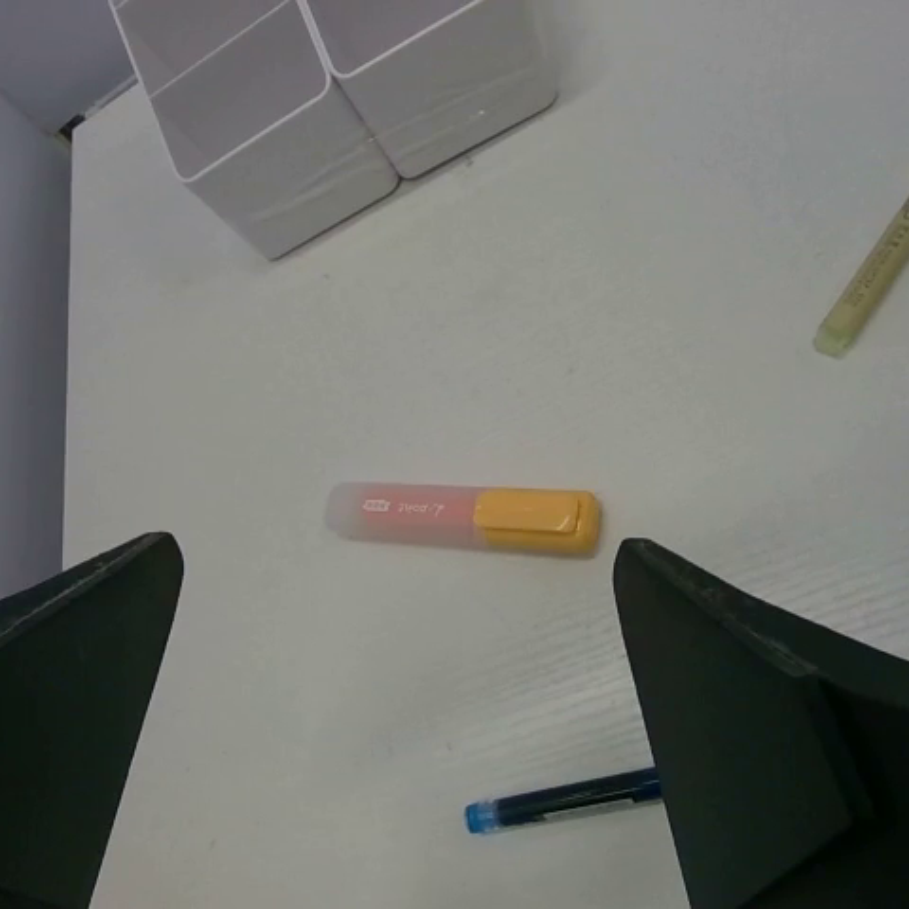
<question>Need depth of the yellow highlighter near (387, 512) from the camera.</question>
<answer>311 millimetres</answer>
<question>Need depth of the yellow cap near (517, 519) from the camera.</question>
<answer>269 millimetres</answer>
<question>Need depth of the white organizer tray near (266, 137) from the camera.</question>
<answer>348 millimetres</answer>
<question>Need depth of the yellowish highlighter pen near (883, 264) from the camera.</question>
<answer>253 millimetres</answer>
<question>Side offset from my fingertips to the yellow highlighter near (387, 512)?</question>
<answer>10 millimetres left</answer>
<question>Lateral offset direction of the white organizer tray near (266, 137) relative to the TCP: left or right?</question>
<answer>Left</answer>
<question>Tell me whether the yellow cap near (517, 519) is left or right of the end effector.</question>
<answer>Right</answer>
